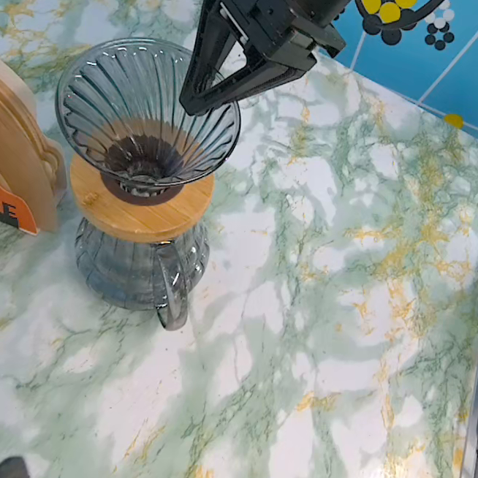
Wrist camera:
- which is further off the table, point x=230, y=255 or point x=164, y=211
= point x=164, y=211
